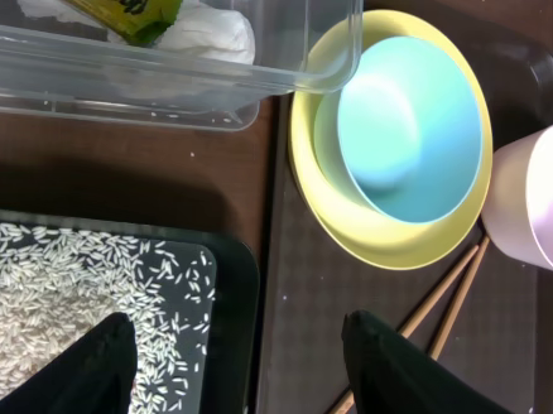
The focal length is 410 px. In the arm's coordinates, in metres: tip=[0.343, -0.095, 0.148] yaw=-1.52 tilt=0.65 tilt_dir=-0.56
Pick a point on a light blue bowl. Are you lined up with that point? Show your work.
Light blue bowl: pixel (407, 119)
Where the gripper would land if it went straight down: (126, 261)
Gap right in the picture ~ 0.206 m
Gap up in the picture ~ 0.101 m
Picture right, in the arm's axes = (cos(yaw), sin(yaw)) = (cos(-1.52), sin(-1.52)) = (0.051, -0.999)
Picture up, in the arm's axes = (-sin(yaw), cos(yaw)) = (0.999, 0.051)
Move = gap right * picture right + gap up * picture up = 0.206 * (0.051, -0.999) + 0.101 * (0.999, 0.051) = (0.111, -0.201) m
Goal = tip + move = (0.343, -0.095) + (0.111, -0.201) = (0.454, -0.296) m
Length of the move = sqrt(0.111**2 + (-0.201)**2) = 0.230 m
Lined up (within 0.02 m)? 0.230 >= 0.02, so no
